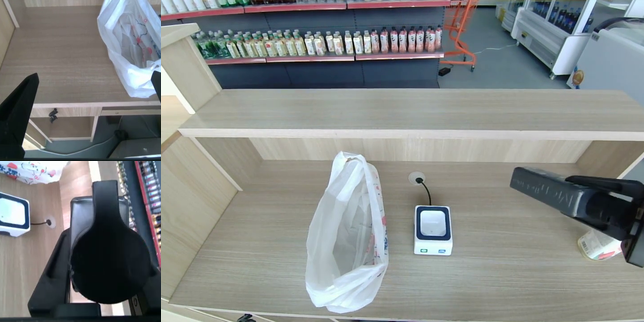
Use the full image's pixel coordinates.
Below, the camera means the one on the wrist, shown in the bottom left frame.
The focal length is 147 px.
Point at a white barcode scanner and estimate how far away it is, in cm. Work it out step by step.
Location: (5, 212)
Edges: (0, 231), (6, 193)
Size in the image = √((6 − 0)² + (231 − 193)²) = 38 px
Real size ≈ 9.6 cm
Distance from the camera = focal length × real size / size in the image = 147 × 9.6 / 38 = 37.1 cm
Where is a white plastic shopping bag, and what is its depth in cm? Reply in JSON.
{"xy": [27, 170], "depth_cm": 42.1}
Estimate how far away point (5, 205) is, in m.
0.36
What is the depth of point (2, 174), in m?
0.44
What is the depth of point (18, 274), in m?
0.41
